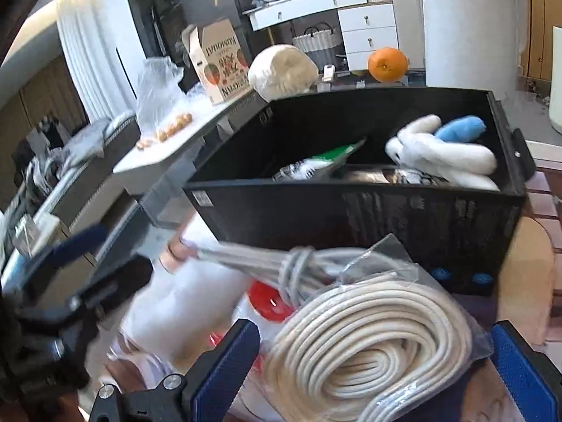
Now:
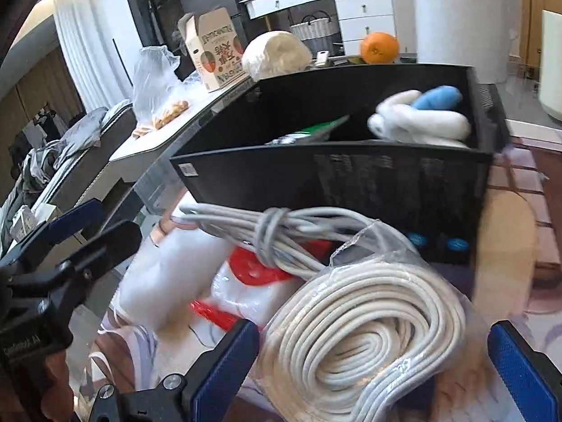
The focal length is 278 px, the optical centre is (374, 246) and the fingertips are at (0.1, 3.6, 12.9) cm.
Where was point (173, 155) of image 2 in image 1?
[185, 182]
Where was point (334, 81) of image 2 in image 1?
[351, 103]
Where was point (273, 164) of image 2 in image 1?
[297, 199]
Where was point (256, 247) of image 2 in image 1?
[279, 286]
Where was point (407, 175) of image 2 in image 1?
[439, 215]
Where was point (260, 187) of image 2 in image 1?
[283, 221]
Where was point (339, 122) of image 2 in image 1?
[357, 147]
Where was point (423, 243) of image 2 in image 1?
[446, 277]
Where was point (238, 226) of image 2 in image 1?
[260, 269]
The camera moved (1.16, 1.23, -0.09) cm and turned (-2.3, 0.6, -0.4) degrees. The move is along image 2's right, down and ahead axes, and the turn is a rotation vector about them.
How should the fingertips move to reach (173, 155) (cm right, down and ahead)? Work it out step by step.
Same point in image 1: (185, 182)
Lens distortion: too large to triangulate
Depth by eye ≈ 13.2 cm
Right of the camera ≈ -12.5 cm
Down from the camera ≈ -5.6 cm
Offset = (right, down, depth) − fingertips = (-12.5, -5.6, 13.2) − (0.1, 3.6, 12.9) = (-12.6, -9.2, 0.3) cm
Between the fingers? no
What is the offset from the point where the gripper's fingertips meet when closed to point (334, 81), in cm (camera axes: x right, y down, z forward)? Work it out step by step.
Same point in image 1: (351, 103)
Lens distortion: too large to triangulate
Depth by eye ≈ 19.0 cm
Right of the camera ≈ -3.1 cm
Down from the camera ≈ -13.0 cm
Offset = (right, down, depth) − fingertips = (-3.1, -13.0, 19.0) − (0.1, 3.6, 12.9) = (-3.2, -16.6, 6.1) cm
Between the fingers? no
